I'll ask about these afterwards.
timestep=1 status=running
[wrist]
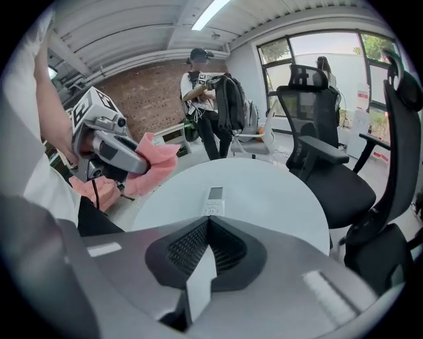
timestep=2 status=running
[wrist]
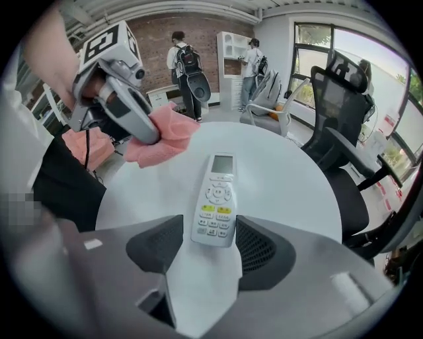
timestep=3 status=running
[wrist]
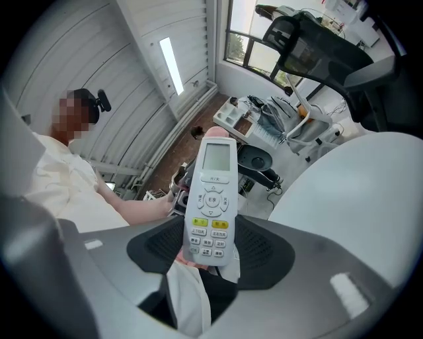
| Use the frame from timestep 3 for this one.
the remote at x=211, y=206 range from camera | 0.3 ft |
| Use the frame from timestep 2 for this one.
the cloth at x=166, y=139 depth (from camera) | 0.4 ft |
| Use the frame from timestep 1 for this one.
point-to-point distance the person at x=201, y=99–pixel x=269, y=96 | 9.0 ft |
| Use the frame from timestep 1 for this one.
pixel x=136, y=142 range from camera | 7.2 ft |
